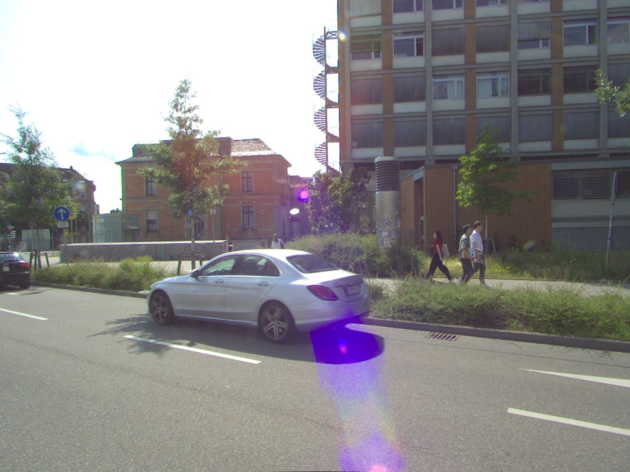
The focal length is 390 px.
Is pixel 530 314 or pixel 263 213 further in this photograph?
pixel 263 213

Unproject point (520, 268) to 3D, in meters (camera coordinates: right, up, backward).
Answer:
(7.13, -1.07, -13.33)

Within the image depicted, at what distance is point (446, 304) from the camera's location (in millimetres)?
7188

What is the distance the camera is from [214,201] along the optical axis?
11793 millimetres

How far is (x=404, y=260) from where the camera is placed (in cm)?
1391

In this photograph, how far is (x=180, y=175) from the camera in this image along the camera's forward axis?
38.2ft

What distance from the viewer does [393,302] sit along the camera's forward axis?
7.84m

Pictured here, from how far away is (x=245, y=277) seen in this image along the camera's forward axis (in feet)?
21.3

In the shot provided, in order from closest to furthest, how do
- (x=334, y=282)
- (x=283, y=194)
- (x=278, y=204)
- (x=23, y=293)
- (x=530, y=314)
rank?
(x=334, y=282) < (x=530, y=314) < (x=23, y=293) < (x=278, y=204) < (x=283, y=194)

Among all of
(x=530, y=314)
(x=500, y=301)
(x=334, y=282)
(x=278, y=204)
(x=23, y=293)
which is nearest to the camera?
(x=334, y=282)

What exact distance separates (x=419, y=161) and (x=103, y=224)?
3133cm

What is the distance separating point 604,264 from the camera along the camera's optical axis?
12191 mm

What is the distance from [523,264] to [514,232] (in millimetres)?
7067

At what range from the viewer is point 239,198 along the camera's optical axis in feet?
153

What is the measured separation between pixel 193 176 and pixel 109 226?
3253 cm

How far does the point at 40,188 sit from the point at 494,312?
20.2m

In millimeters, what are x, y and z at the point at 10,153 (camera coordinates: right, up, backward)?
(-13674, 3557, -17554)

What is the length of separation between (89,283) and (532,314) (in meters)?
14.6

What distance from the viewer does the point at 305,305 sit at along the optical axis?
18.8 ft

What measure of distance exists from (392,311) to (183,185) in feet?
23.8

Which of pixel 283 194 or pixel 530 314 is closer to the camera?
pixel 530 314

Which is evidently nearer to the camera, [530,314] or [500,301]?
[530,314]

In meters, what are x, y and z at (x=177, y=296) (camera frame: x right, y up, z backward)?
(-2.58, -1.09, -7.27)
